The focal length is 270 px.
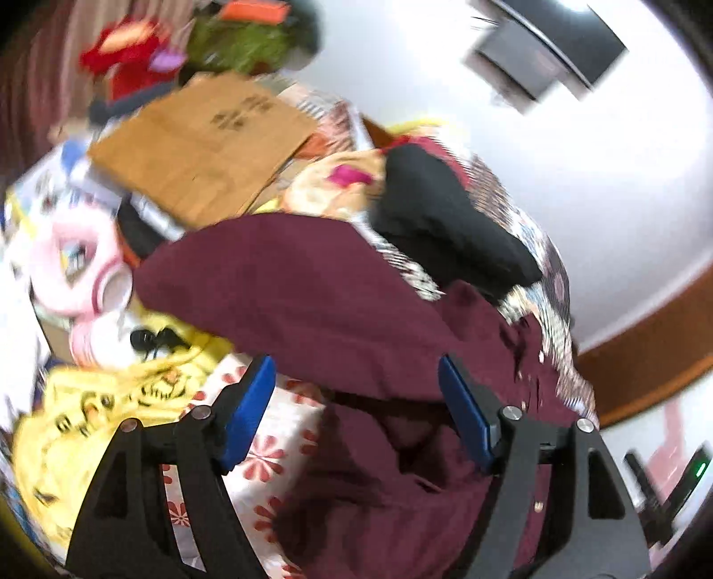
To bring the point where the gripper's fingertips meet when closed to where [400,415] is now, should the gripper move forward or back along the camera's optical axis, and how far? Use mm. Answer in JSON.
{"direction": "forward", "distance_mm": 65}

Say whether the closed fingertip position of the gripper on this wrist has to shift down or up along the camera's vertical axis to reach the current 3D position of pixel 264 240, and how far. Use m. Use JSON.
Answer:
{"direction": "up", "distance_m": 0.080}

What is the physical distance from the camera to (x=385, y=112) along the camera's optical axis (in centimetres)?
127.3

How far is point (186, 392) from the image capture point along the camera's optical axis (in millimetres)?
202

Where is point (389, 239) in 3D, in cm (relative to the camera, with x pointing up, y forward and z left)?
(5.9, 33.4, -4.0)

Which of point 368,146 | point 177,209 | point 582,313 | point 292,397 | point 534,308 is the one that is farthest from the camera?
point 582,313

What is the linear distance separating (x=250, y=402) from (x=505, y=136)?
5.133ft

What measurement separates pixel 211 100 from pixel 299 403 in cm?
63.1

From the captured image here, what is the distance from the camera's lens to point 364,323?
21.8cm

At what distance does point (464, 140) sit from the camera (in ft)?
2.119

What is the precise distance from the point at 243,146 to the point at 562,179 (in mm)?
1569

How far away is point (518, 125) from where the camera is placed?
1.051m

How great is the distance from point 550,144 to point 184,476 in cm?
166.5

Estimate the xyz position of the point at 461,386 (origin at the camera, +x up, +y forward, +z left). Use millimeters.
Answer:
(-35, 87, -36)

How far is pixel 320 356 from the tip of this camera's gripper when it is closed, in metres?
0.077

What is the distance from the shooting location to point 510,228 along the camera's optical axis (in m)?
0.625

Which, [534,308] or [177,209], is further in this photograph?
[534,308]

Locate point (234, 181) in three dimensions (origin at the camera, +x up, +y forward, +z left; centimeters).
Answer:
(17.5, 39.5, 20.4)

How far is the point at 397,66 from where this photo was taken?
1.058 m

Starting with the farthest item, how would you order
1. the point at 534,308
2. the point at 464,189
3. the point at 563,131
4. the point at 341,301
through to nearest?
the point at 563,131
the point at 534,308
the point at 464,189
the point at 341,301

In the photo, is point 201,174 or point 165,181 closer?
point 165,181

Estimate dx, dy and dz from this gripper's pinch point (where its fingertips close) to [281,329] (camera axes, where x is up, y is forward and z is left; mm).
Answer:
(1, 77, 60)

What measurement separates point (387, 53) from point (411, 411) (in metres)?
1.542

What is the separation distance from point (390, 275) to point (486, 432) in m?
0.206

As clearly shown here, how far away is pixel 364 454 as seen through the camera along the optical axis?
16.8 centimetres

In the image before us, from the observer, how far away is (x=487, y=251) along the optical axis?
12.44 inches

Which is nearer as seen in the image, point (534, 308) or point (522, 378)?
point (522, 378)
